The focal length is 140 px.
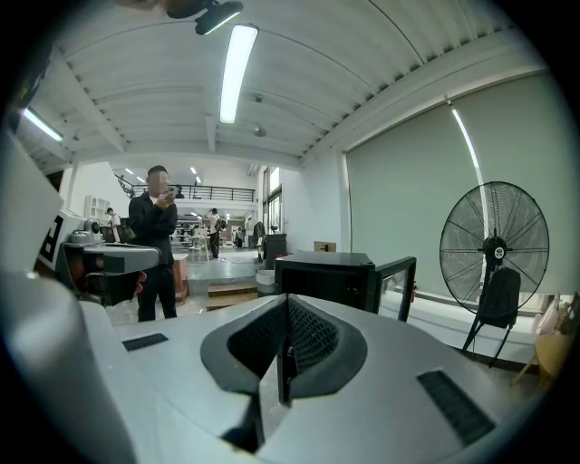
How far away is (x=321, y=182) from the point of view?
2.440 m

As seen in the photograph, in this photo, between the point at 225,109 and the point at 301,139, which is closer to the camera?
the point at 225,109

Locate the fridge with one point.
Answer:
[326, 276]

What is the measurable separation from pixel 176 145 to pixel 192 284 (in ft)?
8.433

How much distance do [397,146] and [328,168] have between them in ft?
3.821

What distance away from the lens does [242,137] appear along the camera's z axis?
211.6 cm

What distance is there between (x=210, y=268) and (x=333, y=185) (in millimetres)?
3181

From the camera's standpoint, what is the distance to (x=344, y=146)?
195.7cm

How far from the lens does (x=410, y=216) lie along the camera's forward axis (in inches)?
50.18

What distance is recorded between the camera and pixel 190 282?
2.069m

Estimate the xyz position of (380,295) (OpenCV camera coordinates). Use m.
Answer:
(0.275, 0.204, 0.349)

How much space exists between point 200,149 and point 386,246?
3.381 m

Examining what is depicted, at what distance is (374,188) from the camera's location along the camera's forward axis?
5.550 ft

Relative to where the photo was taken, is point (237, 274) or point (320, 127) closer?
point (320, 127)

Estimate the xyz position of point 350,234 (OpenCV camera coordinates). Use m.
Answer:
(0.964, 0.077, 2.092)

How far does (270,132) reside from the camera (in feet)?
6.746

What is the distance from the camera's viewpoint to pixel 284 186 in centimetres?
401.7

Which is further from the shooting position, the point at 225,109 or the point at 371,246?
the point at 371,246
